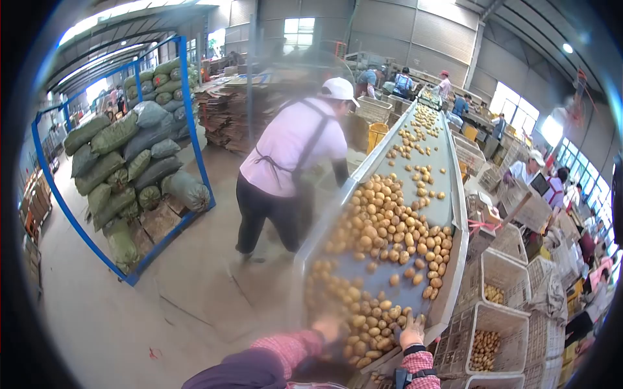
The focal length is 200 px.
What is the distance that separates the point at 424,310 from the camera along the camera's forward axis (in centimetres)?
61.5

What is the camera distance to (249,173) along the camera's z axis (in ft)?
3.19

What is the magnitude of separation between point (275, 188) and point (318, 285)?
0.50 meters

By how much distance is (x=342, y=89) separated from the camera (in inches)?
38.20

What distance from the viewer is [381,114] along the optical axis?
2828 millimetres

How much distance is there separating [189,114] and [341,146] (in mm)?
1255

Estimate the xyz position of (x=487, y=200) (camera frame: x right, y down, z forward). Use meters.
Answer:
(0.828, -0.002, 0.751)

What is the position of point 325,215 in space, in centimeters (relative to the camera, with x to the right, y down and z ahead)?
(1.0, 6.0, 80.0)

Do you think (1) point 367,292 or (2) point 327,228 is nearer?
(1) point 367,292

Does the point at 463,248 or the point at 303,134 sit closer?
the point at 463,248

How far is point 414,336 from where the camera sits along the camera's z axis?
1.478 feet

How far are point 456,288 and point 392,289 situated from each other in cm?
25.4

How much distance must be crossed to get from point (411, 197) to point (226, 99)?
88.26 inches

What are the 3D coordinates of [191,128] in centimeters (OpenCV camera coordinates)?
(-108.4, -59.3, 132.0)

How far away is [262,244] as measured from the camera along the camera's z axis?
5.627 feet

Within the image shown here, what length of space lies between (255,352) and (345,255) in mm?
506

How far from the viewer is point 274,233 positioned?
1817 mm

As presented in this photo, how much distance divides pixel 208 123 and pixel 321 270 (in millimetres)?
2626

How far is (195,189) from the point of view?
5.230 feet

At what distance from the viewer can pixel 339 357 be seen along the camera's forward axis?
522 millimetres

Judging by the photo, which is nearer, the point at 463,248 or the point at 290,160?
the point at 463,248
